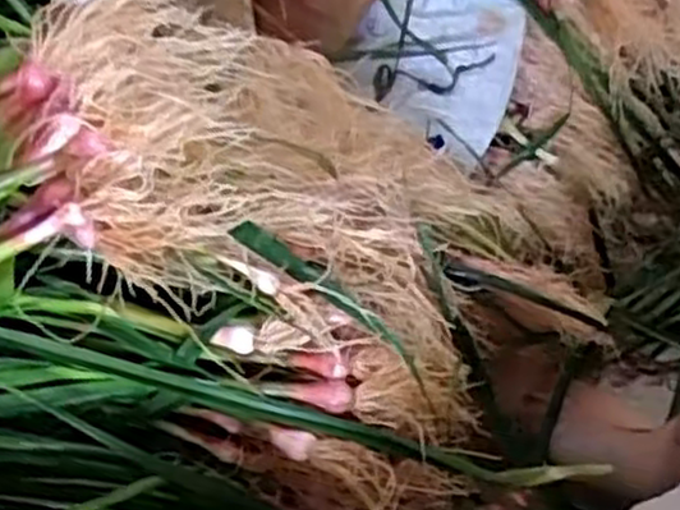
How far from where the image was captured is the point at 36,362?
51.4 centimetres

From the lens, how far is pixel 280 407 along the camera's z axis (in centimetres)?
50.2

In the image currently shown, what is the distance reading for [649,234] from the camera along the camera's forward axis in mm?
830

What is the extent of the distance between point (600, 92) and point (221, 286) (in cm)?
41.2

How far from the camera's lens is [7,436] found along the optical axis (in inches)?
20.19

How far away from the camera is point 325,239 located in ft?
1.726

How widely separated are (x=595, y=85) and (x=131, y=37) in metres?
0.422

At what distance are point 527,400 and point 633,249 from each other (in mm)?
234

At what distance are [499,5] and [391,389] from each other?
1.130 ft

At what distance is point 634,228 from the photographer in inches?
32.70

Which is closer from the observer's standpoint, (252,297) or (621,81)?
(252,297)

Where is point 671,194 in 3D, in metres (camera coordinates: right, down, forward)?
(0.308, -0.058, 0.840)

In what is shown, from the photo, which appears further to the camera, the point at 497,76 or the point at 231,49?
the point at 497,76

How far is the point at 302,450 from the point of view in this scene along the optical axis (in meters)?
0.492

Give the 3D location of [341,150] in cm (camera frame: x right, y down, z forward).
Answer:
(0.3, -5.8, 54.4)

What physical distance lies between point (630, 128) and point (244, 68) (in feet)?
1.308

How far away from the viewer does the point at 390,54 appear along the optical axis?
699 millimetres

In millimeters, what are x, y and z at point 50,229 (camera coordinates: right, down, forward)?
(-128, -9, 450)

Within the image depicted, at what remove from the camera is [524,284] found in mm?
625

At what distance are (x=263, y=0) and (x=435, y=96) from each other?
14.3cm
